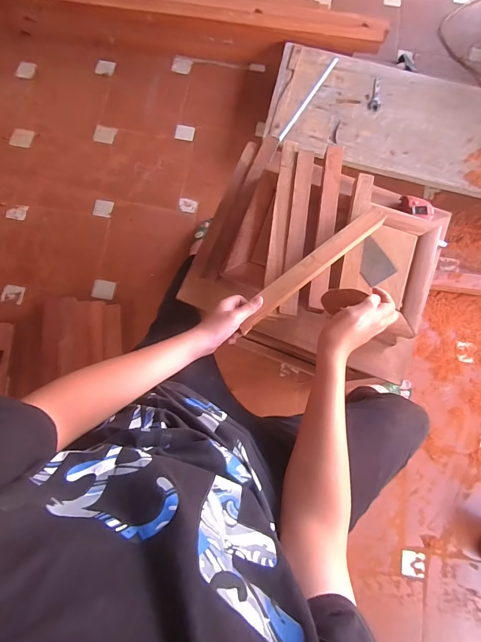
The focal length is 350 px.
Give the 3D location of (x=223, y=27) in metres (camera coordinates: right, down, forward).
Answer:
(-0.068, -1.164, 1.387)

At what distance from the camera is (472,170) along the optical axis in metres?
1.199

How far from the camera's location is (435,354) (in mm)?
1188

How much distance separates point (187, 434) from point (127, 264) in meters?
0.961

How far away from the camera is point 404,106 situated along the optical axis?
1279 millimetres

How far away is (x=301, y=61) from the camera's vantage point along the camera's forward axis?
4.294ft

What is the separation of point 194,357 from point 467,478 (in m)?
1.086

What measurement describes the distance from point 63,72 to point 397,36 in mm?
1434

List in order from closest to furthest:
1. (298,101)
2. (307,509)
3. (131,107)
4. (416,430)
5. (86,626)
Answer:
(86,626)
(307,509)
(416,430)
(298,101)
(131,107)

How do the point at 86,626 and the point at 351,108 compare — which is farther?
the point at 351,108

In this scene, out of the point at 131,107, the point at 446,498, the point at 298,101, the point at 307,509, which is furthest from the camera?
the point at 131,107

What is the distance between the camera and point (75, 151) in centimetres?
133.0

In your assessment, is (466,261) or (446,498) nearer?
(446,498)

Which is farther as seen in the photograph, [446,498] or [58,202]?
[58,202]

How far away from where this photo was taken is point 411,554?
1069 mm

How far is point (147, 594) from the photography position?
225 mm

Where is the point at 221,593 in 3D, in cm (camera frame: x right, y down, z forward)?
(-1.3, 18.8, 24.1)

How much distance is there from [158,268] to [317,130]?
0.739 m

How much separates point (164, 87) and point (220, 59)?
26.4 cm

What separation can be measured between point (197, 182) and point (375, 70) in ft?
2.505

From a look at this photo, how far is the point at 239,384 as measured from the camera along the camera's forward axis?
1.185m

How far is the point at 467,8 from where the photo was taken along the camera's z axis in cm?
153.8

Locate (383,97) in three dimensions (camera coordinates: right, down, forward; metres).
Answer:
(0.525, -0.821, 1.283)
